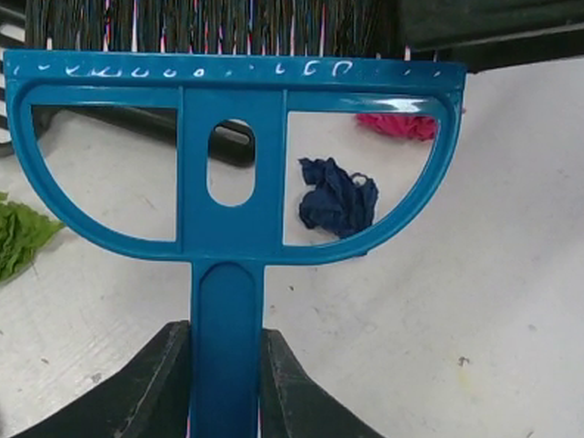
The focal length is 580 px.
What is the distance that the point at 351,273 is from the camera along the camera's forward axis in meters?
0.316

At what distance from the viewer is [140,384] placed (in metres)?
0.099

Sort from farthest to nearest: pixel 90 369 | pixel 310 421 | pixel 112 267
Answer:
pixel 112 267 → pixel 90 369 → pixel 310 421

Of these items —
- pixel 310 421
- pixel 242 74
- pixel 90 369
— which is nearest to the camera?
pixel 310 421

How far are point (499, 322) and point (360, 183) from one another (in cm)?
10.8

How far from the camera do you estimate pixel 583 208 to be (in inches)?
14.23

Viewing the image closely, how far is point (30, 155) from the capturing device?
0.136 meters

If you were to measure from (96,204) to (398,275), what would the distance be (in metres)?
0.167

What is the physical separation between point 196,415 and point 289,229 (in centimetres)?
18.1

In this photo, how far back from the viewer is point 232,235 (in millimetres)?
139

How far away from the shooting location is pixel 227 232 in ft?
0.455

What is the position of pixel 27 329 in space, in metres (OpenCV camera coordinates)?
(-0.130, 0.054, 0.270)

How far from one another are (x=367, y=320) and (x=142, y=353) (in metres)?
0.205

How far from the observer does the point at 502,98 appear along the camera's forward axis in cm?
37.9

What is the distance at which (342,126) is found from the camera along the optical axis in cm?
34.8

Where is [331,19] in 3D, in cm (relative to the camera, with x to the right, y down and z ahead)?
(0.9, -4.5, 13.7)

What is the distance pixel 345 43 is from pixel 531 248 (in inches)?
9.74

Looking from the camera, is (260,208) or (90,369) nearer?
(260,208)

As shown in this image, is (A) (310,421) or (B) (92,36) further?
(B) (92,36)

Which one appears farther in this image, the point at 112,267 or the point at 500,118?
the point at 500,118

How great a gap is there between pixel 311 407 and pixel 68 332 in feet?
0.707

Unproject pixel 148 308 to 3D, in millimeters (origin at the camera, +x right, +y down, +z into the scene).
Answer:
(-73, 45, 286)

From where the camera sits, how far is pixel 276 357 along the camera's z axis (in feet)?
0.388
